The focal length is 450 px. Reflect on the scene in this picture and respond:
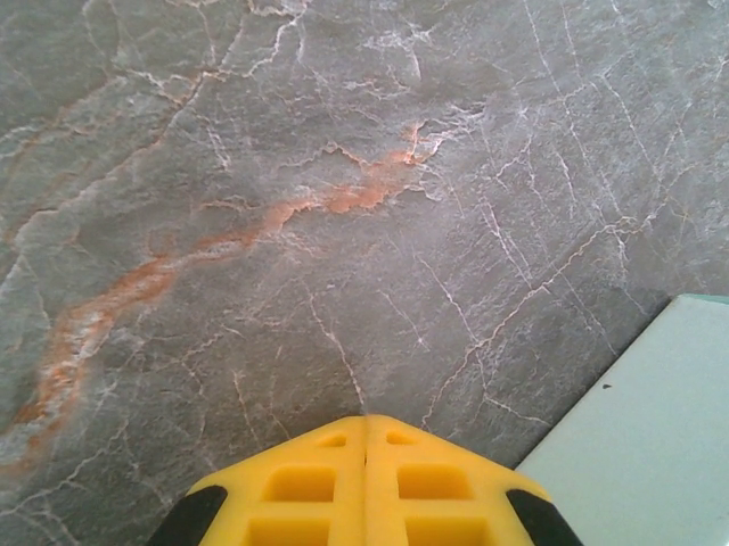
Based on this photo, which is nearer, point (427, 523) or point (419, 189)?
point (427, 523)

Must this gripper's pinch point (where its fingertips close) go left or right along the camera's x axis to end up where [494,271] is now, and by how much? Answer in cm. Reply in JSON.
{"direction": "right", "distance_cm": 3.0}

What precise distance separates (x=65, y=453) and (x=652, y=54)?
0.520 feet

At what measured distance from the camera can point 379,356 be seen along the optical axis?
0.095 meters

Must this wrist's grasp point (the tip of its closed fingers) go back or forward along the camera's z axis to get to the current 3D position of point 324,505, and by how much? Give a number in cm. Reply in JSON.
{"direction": "back", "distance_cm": 3.4}

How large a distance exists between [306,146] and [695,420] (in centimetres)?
9.9

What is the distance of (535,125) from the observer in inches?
4.09

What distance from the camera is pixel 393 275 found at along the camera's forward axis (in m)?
0.094

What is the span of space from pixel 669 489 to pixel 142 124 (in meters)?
0.118

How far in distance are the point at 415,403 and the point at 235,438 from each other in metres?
0.039

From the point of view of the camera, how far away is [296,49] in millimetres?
83

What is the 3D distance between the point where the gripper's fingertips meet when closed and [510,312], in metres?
0.045

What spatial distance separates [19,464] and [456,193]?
0.310 feet

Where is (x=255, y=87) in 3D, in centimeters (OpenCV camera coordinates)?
(-1.9, -3.4, 8.1)

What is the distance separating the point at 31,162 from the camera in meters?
0.070

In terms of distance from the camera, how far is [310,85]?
84 mm

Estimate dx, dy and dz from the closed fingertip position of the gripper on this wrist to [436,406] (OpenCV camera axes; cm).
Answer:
(1.6, -0.5, 0.7)

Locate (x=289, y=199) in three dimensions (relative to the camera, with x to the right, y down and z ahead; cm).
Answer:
(-1.3, -1.4, 8.5)

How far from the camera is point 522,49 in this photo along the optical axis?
10.1 cm

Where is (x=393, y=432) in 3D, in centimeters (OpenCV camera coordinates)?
(0.6, 2.9, 8.3)

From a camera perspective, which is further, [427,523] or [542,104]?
[542,104]

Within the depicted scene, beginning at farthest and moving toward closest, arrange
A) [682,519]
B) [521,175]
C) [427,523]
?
[521,175], [682,519], [427,523]

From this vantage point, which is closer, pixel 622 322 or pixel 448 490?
pixel 448 490

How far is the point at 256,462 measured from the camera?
0.234 feet

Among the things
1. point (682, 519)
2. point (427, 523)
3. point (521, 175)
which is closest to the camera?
point (427, 523)

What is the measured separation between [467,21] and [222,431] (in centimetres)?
9.8

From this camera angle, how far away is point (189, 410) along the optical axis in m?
0.082
